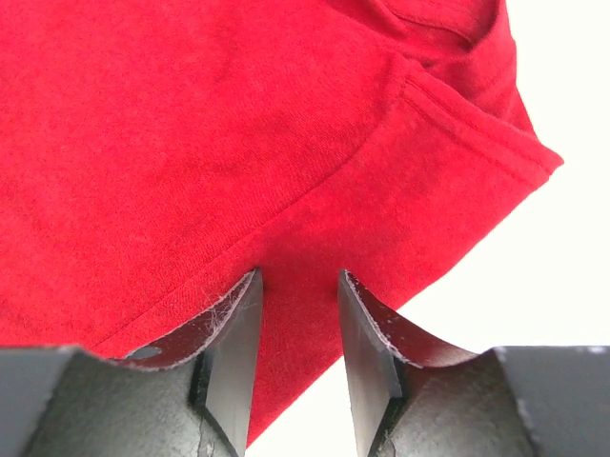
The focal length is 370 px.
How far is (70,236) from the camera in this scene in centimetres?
14.3

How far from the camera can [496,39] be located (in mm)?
145

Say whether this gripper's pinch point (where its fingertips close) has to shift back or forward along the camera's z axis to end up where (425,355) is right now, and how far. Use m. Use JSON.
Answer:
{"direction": "back", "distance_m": 0.080}

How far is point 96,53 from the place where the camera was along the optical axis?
0.141 meters

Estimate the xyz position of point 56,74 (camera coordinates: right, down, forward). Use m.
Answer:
(-0.093, -0.058, 0.139)

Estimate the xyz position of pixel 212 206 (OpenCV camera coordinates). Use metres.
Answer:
(-0.035, -0.009, 0.144)

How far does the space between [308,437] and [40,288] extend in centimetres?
13.0

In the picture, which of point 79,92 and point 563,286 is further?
point 563,286

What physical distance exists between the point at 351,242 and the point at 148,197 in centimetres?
8.1

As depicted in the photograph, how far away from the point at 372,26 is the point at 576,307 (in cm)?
17.8

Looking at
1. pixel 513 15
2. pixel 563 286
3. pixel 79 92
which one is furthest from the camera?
pixel 563 286

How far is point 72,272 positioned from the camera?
0.143 m

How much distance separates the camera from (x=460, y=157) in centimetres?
15.2

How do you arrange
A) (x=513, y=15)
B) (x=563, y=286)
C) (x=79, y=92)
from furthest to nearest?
(x=563, y=286) → (x=513, y=15) → (x=79, y=92)

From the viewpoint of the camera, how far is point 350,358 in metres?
0.111

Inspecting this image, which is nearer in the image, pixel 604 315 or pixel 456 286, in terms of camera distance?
pixel 456 286

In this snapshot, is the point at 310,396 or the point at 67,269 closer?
the point at 67,269

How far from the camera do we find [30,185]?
0.460ft

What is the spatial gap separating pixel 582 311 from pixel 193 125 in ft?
0.713

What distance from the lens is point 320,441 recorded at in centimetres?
17.3

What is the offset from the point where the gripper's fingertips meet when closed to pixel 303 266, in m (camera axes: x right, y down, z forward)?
(0.002, -0.006, 0.001)

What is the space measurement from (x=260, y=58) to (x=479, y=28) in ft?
0.292

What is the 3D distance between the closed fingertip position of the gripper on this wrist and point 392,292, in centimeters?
4.0

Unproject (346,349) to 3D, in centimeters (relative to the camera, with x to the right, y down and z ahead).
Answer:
(1.4, 3.9, 11.9)

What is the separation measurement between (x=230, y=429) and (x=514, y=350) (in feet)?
0.237

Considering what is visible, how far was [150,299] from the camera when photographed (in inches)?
5.65

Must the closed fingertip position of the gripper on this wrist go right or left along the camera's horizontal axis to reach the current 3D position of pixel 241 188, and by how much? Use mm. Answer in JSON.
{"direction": "left", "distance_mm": 22}
